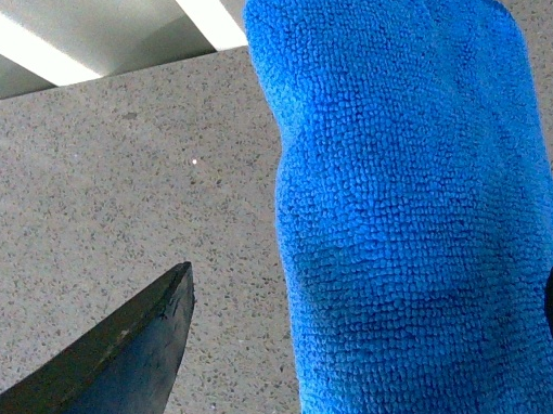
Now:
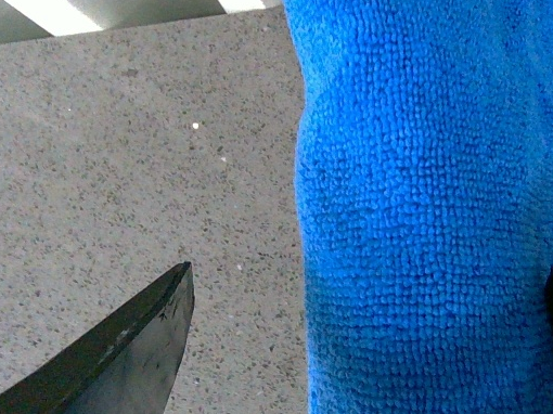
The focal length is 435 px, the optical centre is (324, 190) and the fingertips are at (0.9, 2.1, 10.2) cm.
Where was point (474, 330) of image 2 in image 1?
[433, 349]
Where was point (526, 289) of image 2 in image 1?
[484, 307]
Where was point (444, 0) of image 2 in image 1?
[392, 54]
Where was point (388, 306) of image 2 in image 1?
[357, 332]
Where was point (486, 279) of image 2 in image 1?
[442, 301]
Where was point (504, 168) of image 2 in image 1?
[455, 199]
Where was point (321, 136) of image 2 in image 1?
[292, 184]
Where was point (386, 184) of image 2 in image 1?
[349, 225]
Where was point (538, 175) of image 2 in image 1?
[496, 198]
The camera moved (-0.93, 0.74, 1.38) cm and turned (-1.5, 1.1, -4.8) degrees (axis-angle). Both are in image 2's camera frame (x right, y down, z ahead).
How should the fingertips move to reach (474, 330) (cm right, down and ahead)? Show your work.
Same point in image 1: (433, 349)
Lens distortion: small
With the camera's turn undone = (433, 349) rotated by (1.5, -1.1, 4.8) degrees = (410, 344)
Shift in x = 410 - 474 = -64 px
Pixels from centre = 410 - 324 = 86 px
Depth = (focal length · move right - pixels from centre · move ahead) / shift = (435 · (-0.93) - 86 · 1.38) / (-64) = (-404.55 - 118.68) / (-64) = -523.23 / (-64) = 8.2 cm
Right of the camera = (x - centre x) · depth / focal length = (474 - 324) · 8.2 / 435 = 2.8 cm
Down from the camera = (y - centre y) · depth / focal length = (330 - 190) · 8.2 / 435 = 2.6 cm
Offset = (right, down, depth) - fingertips = (2.8, 2.6, 8.2) - (0.9, 2.1, 10.2) = (1.9, 0.5, -2.0) cm
Is that point where the fingertips would close? yes
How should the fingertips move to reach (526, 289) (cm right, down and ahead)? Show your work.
Same point in image 1: (484, 307)
Lens distortion: small
With the camera's turn undone = (484, 307) rotated by (1.5, -1.1, 4.8) degrees = (464, 307)
Shift in x = 464 - 526 = -62 px
Pixels from centre = 464 - 324 = 140 px
Depth = (focal length · move right - pixels from centre · move ahead) / shift = (435 · (-0.93) - 140 · 1.38) / (-62) = (-404.55 - 193.2) / (-62) = -597.75 / (-62) = 9.6 cm
Right of the camera = (x - centre x) · depth / focal length = (526 - 324) · 9.6 / 435 = 4.5 cm
Down from the camera = (y - centre y) · depth / focal length = (289 - 190) · 9.6 / 435 = 2.2 cm
Offset = (right, down, depth) - fingertips = (4.5, 2.2, 9.6) - (0.9, 2.1, 10.2) = (3.6, 0.1, -0.6) cm
Is that point where the fingertips would close? maybe
